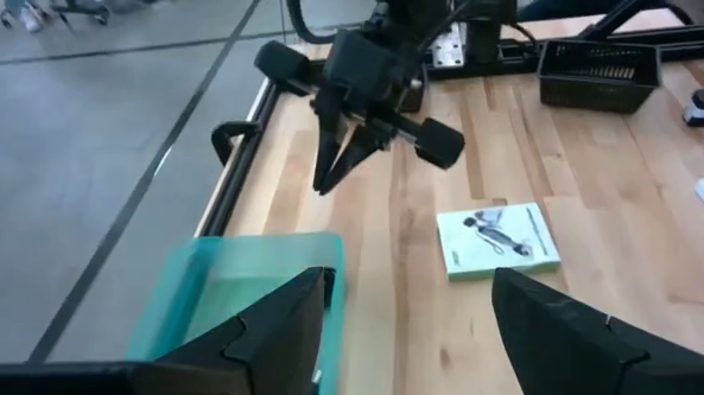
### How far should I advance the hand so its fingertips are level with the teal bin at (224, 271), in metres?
0.30

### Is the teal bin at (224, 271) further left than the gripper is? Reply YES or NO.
YES.

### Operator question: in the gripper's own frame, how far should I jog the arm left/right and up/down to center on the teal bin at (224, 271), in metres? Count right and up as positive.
[-0.18, -0.15]

